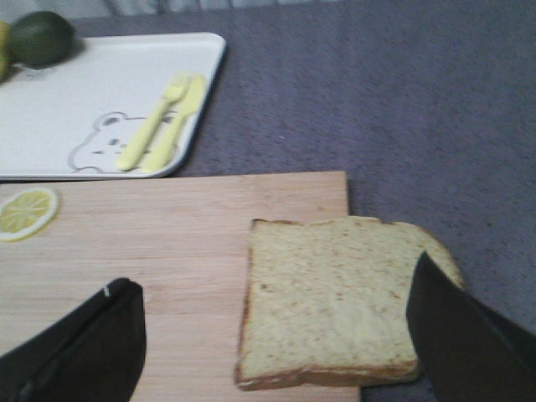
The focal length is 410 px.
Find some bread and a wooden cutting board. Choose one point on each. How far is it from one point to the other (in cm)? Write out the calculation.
Bread: at (328, 292), depth ≈ 27.4 cm
Wooden cutting board: at (172, 234), depth ≈ 33.6 cm
Gap across the image ≈ 12.2 cm
Depth gap = 33.6 - 27.4 = 6.2 cm
Straight-line distance = √(gap across the image² + depth gap²) = √(12.2² + 6.2²) = 13.7 cm
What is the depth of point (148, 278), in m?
0.31
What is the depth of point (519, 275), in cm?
29.8
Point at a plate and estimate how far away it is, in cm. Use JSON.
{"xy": [71, 113], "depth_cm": 48.7}
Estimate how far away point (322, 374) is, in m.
0.24
